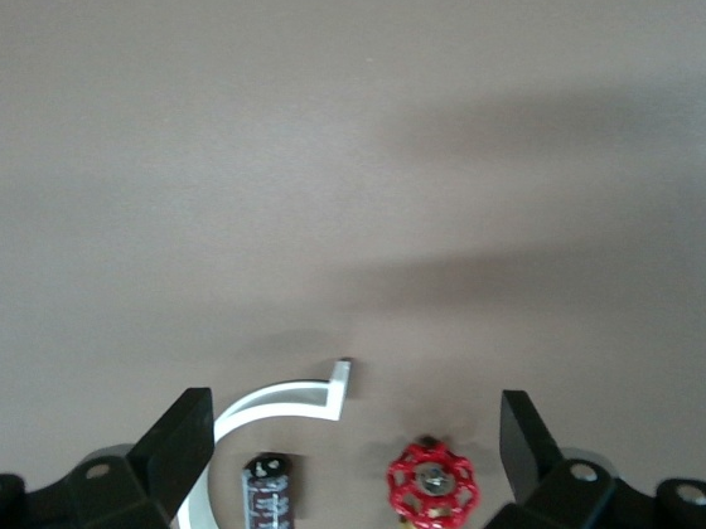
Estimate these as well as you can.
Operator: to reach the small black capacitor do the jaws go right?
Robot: no
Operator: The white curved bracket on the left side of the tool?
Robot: yes
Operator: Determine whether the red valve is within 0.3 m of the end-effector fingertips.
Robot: yes
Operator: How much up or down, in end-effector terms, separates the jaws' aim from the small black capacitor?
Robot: down: 0.102 m
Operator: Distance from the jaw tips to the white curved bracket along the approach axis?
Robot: 0.109 m
